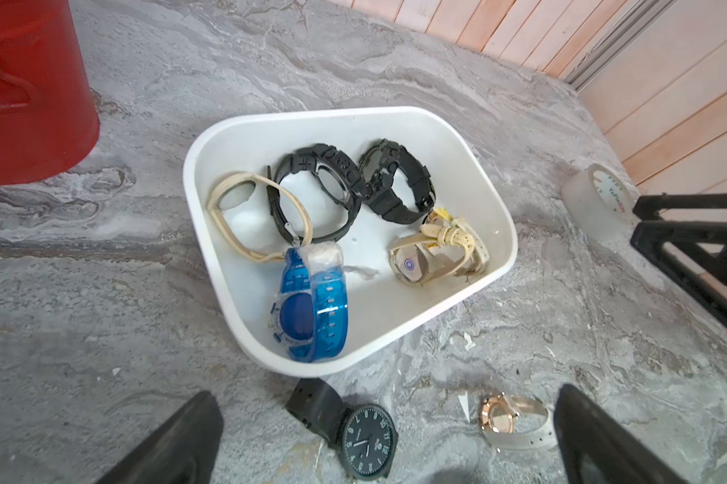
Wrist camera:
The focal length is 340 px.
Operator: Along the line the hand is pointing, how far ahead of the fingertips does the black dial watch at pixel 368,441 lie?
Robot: 6.9 cm
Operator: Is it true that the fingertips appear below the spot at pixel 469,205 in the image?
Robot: yes
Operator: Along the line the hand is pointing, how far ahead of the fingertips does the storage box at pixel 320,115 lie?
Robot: 19.8 cm
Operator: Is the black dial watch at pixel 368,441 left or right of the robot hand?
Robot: left
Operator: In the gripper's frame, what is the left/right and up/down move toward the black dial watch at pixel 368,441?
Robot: left 1.2 cm; down 13.4 cm
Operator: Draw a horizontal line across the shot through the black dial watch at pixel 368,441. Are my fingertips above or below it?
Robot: above
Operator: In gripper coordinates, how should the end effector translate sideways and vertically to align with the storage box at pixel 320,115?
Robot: left 5.0 cm; up 3.2 cm
